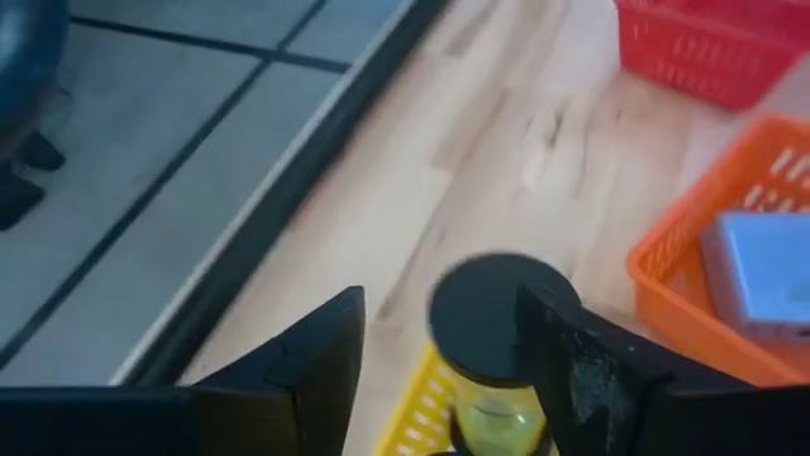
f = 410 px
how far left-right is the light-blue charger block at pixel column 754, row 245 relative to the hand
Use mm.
151 millimeters to the right
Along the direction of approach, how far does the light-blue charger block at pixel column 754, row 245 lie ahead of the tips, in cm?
7.9 centimeters
